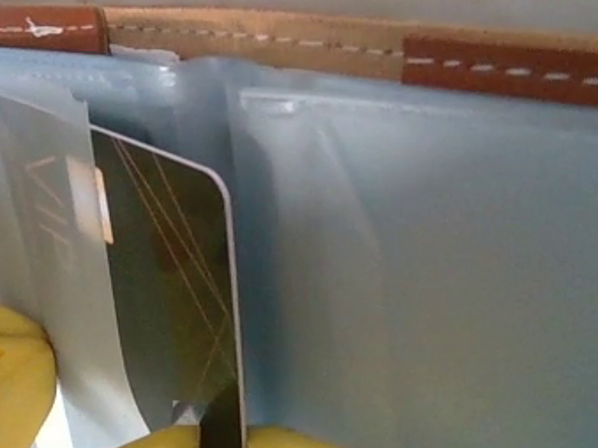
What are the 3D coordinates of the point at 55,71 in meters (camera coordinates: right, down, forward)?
(-0.034, -0.021, 0.092)

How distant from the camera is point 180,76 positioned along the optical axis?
83 mm

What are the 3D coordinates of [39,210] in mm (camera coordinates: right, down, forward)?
(-41, -2, 107)

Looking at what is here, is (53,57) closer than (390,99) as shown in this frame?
No

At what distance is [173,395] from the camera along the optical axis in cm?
10.1

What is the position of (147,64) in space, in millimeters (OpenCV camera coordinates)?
(-19, -20, 85)

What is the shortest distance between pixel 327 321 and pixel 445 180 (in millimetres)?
27

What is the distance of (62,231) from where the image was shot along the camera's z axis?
4.15 inches

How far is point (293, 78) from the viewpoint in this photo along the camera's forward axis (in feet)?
0.252

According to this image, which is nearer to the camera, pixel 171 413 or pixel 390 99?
pixel 390 99

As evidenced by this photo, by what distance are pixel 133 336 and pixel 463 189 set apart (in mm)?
55

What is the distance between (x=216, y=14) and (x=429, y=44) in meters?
0.028

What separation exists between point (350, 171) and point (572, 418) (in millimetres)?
36

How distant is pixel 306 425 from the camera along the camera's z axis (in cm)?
10.2

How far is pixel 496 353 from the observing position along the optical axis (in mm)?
81

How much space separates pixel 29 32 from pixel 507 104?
67mm

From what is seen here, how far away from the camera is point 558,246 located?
7.2 centimetres

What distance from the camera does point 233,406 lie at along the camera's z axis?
9.2 cm

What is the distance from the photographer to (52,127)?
97mm

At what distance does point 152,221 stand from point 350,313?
1.10 inches

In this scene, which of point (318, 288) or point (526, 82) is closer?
point (526, 82)
